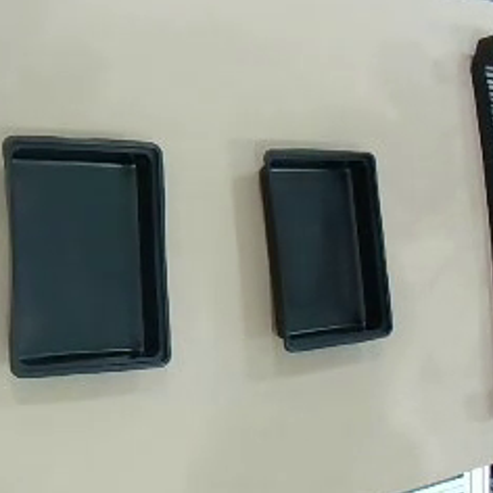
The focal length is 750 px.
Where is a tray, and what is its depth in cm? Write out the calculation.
Location: (322, 197)
Edges: (317, 151), (336, 346)
Apparent size = sqrt((336 - 317)^2 + (346 - 151)^2) = 196 px
Real size: about 19.2 cm
Distance from the camera = focal length * real size / apparent size = 750 * 19.2 / 196 = 73.5 cm
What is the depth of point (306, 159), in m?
0.701
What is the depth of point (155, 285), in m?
0.634
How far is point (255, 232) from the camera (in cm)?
70.4
